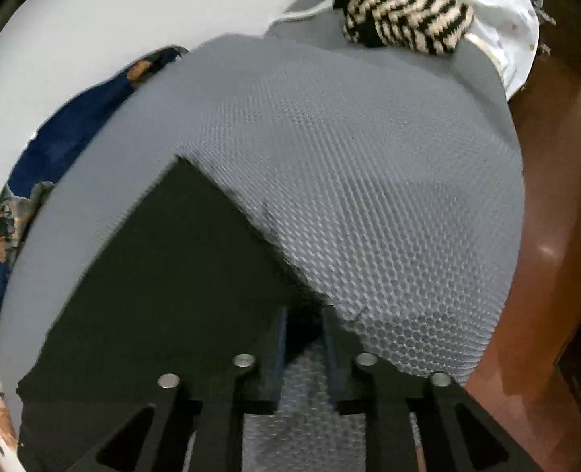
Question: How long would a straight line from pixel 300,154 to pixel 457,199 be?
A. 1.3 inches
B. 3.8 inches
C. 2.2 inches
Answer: B

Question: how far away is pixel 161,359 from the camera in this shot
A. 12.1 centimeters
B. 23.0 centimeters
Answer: A

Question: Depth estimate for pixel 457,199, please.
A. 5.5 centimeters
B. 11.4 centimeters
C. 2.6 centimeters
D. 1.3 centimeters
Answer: B

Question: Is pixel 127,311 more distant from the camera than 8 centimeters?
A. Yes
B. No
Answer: A

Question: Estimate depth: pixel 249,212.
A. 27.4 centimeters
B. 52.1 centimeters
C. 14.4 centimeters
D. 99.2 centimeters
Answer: C

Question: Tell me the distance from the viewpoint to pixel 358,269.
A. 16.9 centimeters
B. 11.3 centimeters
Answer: B

